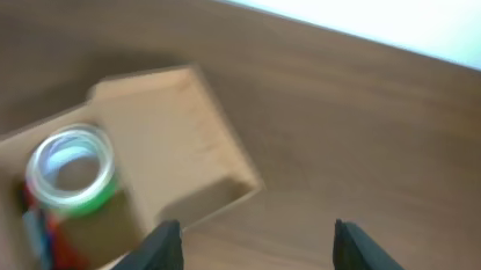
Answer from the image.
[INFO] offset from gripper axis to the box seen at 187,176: 96 millimetres to the left, 220 millimetres down
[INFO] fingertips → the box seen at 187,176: 407 millimetres
